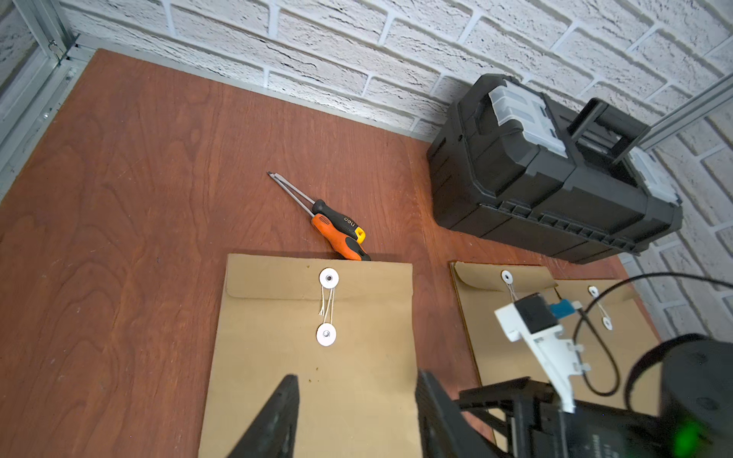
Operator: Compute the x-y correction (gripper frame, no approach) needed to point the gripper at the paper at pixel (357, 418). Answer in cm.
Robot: left: 0.4 cm / down: 21.6 cm
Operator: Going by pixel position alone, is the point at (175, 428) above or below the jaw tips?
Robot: below
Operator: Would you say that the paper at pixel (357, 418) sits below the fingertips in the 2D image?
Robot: yes
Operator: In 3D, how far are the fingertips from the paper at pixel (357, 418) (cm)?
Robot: 24.2 cm
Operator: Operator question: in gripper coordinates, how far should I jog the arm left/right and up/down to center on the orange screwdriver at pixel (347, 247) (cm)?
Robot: left: 1.8 cm / down: 8.4 cm
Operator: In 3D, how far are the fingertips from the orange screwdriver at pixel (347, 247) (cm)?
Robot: 26.0 cm
